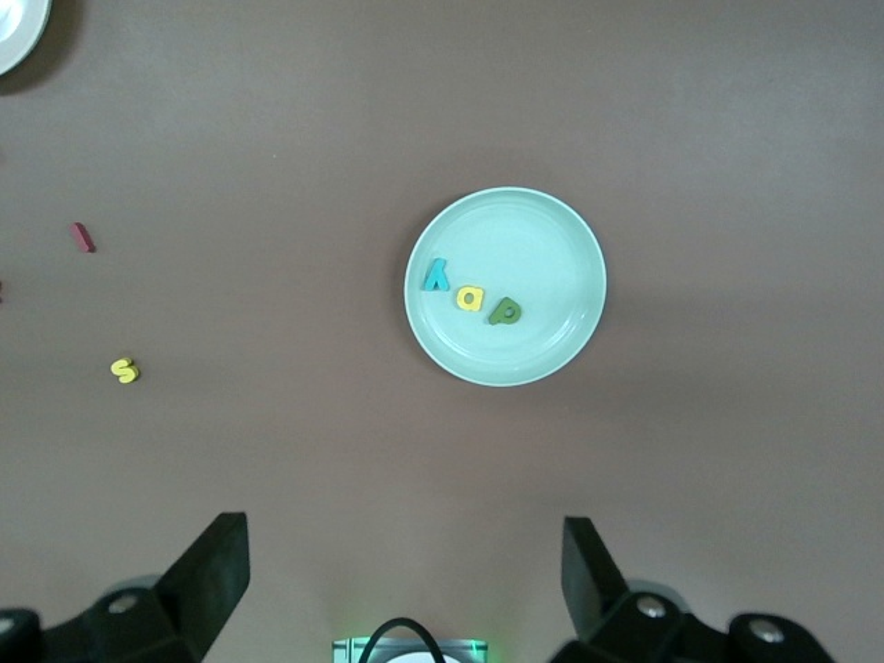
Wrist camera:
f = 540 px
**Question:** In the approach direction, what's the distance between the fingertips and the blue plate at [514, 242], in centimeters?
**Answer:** about 37.9 centimeters

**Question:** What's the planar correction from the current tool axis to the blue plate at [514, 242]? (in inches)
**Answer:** right: 3.3 inches, up: 4.2 inches

